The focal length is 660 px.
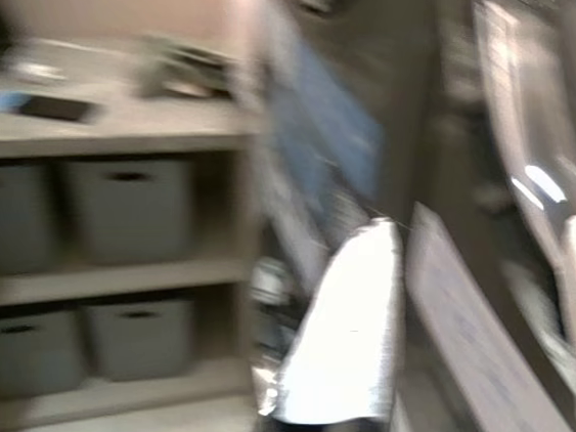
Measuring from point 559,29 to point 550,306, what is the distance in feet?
0.523

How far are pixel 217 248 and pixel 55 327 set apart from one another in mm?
427

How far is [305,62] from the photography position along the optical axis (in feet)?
2.857

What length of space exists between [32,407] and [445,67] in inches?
66.24

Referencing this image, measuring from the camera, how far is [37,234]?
1.603 metres

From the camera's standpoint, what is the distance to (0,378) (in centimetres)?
179.2

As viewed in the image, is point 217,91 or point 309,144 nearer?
point 309,144

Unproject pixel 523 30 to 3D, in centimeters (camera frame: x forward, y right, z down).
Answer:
(39.1, 14.2, -11.3)

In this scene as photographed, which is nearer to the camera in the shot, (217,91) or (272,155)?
(272,155)

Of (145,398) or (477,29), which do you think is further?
(145,398)

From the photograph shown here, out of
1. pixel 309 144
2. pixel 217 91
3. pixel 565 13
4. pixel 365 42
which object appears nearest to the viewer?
pixel 565 13

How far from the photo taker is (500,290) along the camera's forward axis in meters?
0.431

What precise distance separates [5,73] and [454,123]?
4.329 ft

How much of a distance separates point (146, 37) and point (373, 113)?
1007mm

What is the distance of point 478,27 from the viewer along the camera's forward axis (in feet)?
1.441

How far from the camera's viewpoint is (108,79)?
1.594 m

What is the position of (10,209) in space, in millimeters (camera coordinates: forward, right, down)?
(1555, -572, -9)

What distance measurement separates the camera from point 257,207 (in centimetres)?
131.0

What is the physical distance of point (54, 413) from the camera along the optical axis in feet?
6.037

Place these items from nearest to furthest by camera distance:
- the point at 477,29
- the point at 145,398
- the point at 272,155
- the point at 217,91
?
the point at 477,29
the point at 272,155
the point at 217,91
the point at 145,398

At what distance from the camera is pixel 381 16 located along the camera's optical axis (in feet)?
2.111

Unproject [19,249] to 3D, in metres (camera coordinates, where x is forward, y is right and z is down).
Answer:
(1.617, -0.579, 0.079)

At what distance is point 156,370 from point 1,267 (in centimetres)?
49.3
